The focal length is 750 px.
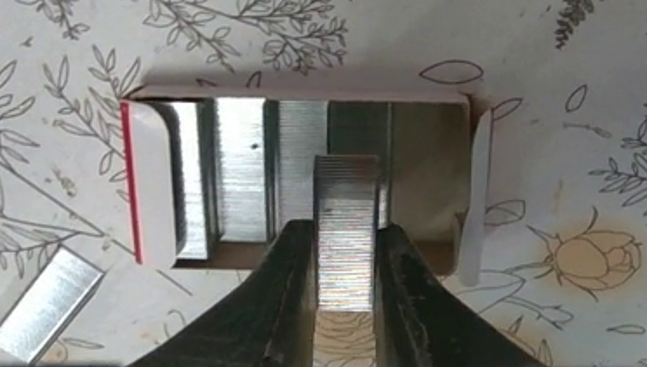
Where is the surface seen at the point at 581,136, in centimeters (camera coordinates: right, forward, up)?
(5.4, 15.5, 1.0)

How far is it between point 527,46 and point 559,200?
3.6 centimetres

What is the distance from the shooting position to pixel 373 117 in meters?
0.152

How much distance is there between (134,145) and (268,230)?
3.4 cm

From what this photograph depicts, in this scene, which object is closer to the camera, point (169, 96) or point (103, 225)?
point (169, 96)

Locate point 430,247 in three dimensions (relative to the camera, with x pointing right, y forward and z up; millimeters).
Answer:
(24, 165, -14)

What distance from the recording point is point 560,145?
156 mm

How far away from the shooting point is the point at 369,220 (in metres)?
0.143

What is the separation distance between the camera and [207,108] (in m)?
0.152

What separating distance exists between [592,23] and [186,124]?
0.083 m

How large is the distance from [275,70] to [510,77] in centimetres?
4.8

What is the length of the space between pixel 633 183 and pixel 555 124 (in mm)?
23

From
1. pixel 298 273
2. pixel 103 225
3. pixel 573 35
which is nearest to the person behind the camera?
pixel 298 273

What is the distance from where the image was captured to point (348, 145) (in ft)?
0.509

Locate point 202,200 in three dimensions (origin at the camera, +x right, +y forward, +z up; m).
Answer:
(-0.025, 0.160, -0.003)

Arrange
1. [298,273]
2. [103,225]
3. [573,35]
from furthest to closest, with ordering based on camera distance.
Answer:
[103,225] > [573,35] > [298,273]

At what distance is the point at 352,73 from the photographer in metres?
0.153

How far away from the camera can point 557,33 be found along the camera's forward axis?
14.6cm

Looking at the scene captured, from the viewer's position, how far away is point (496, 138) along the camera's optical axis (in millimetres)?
157

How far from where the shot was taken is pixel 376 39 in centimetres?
14.9

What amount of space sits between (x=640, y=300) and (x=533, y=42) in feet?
0.224

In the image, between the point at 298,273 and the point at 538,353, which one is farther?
the point at 538,353

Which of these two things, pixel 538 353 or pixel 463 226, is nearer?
pixel 463 226
